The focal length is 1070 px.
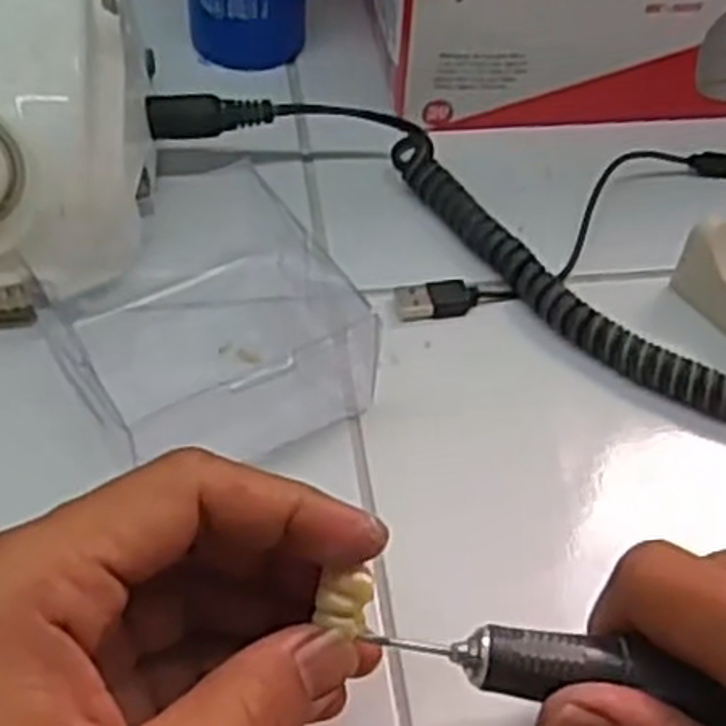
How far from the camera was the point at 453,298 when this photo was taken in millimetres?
378

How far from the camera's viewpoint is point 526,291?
0.376m

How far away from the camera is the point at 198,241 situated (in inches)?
15.19

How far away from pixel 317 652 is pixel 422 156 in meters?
0.218

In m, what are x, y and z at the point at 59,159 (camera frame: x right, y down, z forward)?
(-0.096, -0.064, 0.343)

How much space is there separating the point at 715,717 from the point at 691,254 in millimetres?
184

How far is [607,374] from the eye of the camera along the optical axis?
36.4cm

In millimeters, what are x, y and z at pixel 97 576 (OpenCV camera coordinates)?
(-56, 45, 224)

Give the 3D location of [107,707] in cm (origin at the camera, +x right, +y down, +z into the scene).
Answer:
(-5.4, 7.3, 22.5)

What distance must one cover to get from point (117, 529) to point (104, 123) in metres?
0.172

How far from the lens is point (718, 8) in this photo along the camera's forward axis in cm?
41.3

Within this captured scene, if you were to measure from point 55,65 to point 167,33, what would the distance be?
129mm

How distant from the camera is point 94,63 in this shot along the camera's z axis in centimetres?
35.4

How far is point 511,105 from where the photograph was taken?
43.7 cm

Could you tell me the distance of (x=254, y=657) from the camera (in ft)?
0.793

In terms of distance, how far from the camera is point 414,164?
408 millimetres
